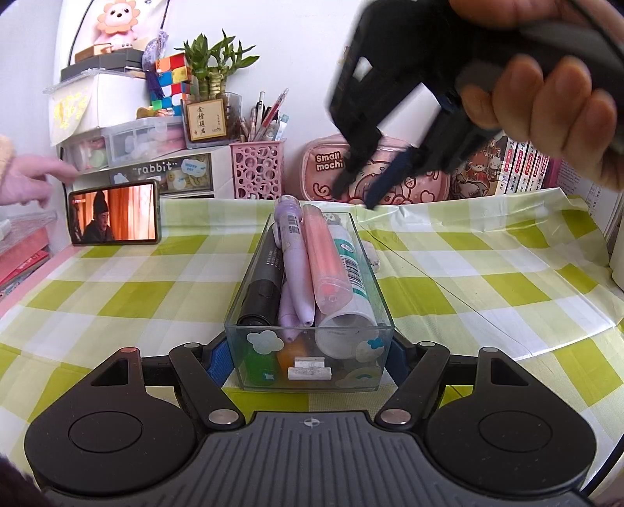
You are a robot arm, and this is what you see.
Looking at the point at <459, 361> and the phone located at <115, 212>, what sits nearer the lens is the point at <459, 361>.
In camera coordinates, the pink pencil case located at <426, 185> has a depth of 38.5 cm.
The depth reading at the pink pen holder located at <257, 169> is 39.2 cm.
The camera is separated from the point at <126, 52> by 27.6 cm.
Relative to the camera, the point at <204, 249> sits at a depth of 28.9 cm.
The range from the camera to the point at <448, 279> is 23.3 cm.
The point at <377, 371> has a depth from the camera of 12.1 cm.
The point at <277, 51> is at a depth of 36.3 cm.
